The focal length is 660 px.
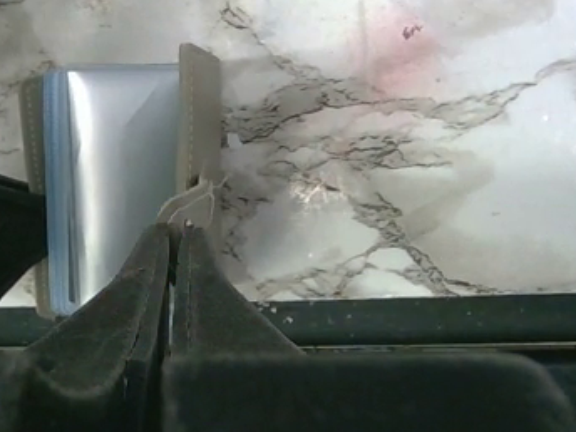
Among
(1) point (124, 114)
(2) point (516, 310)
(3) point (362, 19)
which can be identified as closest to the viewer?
(1) point (124, 114)

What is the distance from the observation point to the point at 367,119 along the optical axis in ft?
0.863

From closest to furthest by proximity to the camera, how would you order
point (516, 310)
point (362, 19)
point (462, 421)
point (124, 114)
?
1. point (462, 421)
2. point (124, 114)
3. point (362, 19)
4. point (516, 310)

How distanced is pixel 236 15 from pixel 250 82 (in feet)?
0.091

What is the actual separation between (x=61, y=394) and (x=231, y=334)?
0.157 ft

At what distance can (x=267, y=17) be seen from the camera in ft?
0.848

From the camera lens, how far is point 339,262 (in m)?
0.283

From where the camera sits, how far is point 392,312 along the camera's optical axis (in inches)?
11.26

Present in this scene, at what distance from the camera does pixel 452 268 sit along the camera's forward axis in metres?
0.275

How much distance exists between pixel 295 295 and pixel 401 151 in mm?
77

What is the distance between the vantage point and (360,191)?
0.272m

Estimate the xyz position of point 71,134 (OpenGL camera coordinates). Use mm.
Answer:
(-80, 30, -234)

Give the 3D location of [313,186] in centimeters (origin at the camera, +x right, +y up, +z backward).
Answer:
(1.0, 1.2, -27.5)

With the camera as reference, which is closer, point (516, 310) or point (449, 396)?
point (449, 396)

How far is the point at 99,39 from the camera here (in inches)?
10.79

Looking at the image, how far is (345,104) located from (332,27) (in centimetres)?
3.1

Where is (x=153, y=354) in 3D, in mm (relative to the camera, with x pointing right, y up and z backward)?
(-17, -17, -82)

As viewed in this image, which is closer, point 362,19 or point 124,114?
point 124,114

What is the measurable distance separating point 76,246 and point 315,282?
0.337 ft

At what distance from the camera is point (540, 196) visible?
0.260 meters

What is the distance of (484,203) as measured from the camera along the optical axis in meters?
0.264

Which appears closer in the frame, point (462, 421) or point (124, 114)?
point (462, 421)

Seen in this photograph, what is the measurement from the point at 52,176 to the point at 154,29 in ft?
0.253
